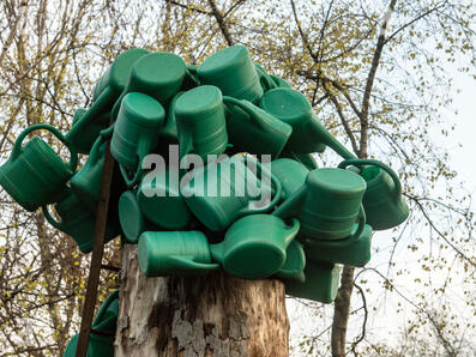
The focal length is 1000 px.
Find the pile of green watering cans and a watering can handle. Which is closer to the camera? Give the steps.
Pile of green watering cans: at (200, 139), depth ≈ 345.3 cm
Watering can handle: at (52, 131), depth ≈ 400.7 cm
Depths: 345.3 < 400.7
Closer to the camera: pile of green watering cans
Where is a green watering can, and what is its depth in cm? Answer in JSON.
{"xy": [103, 101], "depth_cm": 389.0}
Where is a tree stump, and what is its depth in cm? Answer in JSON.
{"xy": [199, 316], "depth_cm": 335.0}
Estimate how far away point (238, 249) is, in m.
3.227
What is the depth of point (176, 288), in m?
3.433
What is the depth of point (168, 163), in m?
3.548
